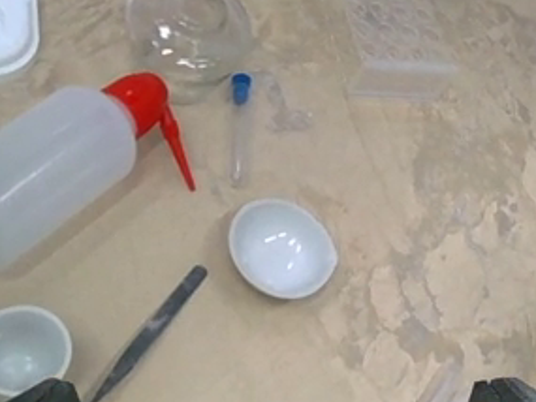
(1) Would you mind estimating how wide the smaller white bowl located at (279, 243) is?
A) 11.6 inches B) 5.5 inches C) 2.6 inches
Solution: C)
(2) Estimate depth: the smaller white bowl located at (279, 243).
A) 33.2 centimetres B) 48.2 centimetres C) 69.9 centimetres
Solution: B)
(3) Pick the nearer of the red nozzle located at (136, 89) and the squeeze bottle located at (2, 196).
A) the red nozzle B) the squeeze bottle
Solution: B)
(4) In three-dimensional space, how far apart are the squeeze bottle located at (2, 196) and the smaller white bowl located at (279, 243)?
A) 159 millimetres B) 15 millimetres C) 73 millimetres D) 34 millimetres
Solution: A)
